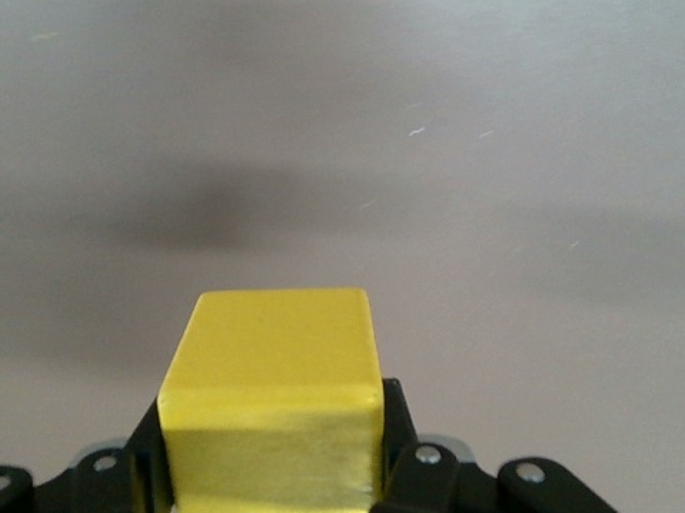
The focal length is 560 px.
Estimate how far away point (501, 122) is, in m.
0.30
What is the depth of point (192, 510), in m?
0.13
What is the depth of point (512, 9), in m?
0.28
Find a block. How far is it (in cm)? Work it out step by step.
Location: (272, 402)
Endpoints: (160, 416), (382, 416)
Span in pixels = 382 - 160 = 222 px
Real span ≈ 4.9 cm
Distance from the camera = focal length × real span / span in pixels = 560 × 4.9 / 222 = 12.4 cm
